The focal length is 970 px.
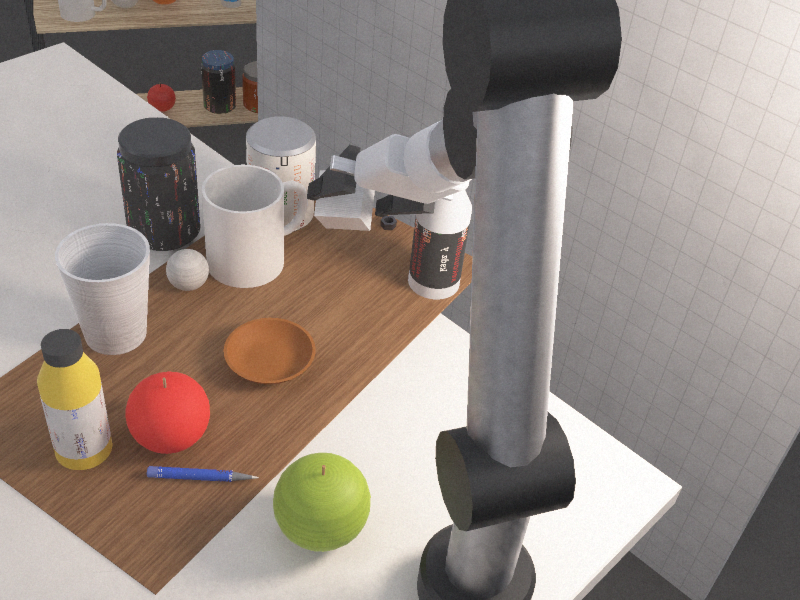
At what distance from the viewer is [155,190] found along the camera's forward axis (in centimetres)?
98.4

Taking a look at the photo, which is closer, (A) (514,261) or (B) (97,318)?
(A) (514,261)

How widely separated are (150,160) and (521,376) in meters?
0.517

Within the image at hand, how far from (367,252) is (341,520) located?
15.43 inches

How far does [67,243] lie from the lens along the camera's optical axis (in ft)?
2.923

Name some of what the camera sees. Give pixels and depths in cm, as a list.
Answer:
- bowl (269,350): 94.6 cm
- jar (159,182): 97.9 cm

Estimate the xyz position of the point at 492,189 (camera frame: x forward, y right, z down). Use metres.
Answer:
(0.553, 0.053, -0.063)

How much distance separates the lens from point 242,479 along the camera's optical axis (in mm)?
831

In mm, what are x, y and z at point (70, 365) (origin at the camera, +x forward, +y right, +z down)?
(759, -257, 51)

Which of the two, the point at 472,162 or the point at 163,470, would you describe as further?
the point at 163,470

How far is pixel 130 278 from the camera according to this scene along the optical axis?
0.865 metres

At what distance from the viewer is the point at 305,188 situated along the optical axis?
3.460ft

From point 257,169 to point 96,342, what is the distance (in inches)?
9.47

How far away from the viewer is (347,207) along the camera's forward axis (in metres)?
0.948

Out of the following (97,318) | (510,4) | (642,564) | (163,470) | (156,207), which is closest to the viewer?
(510,4)

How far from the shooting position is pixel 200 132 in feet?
7.532

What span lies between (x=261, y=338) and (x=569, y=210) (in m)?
0.527

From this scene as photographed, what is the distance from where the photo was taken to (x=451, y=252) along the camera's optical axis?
0.985 m
